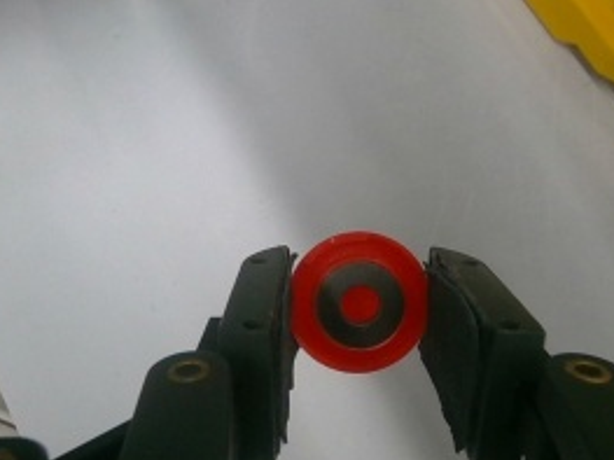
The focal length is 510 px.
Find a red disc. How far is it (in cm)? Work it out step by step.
Pixel: (358, 248)
Edge pixels: (359, 232), (359, 372)
Span in the image = 372 - 232 = 140 px
True span ~ 2.5 cm
Depth = focal length * true span / span in the image = 510 * 2.5 / 140 = 9.1 cm
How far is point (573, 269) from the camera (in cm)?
20.2
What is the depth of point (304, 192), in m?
0.21
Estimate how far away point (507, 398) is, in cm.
7.2
